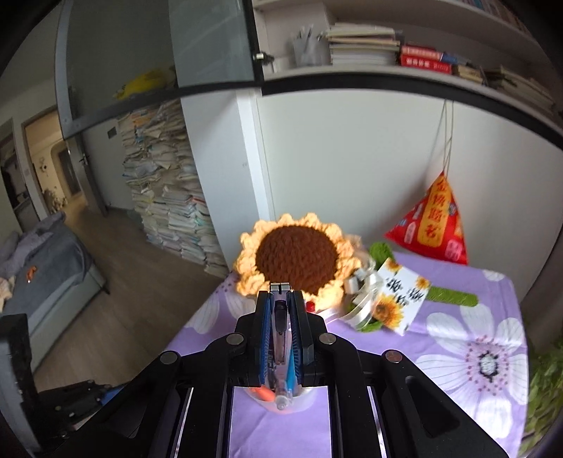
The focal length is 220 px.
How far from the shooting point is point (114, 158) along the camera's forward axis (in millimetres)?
1685

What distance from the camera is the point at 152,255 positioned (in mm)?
1376

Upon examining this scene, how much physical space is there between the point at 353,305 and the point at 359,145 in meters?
0.40

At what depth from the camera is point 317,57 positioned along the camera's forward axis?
415 mm

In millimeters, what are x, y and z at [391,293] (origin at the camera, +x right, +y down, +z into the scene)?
(163, 77, 280)

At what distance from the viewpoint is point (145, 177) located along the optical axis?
1042 millimetres

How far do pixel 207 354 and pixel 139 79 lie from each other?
1.33 meters

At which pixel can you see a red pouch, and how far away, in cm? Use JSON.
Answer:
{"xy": [429, 224], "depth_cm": 38.5}

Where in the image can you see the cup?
(297, 403)

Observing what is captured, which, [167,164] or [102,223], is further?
[102,223]

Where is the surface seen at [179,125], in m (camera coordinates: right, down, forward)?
(-0.392, -0.452, 0.697)

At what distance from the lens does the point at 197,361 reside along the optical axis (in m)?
0.07

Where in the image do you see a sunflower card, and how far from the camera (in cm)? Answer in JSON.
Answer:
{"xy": [401, 296], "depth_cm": 27.4}

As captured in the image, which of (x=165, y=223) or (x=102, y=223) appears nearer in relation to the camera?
(x=165, y=223)

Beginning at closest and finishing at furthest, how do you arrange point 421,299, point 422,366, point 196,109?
point 422,366 < point 421,299 < point 196,109

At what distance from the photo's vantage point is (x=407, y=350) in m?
0.23

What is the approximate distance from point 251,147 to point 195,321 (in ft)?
1.57

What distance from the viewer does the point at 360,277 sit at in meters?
0.29

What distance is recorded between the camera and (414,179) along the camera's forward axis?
45.9 cm

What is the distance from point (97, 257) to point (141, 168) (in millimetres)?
1144
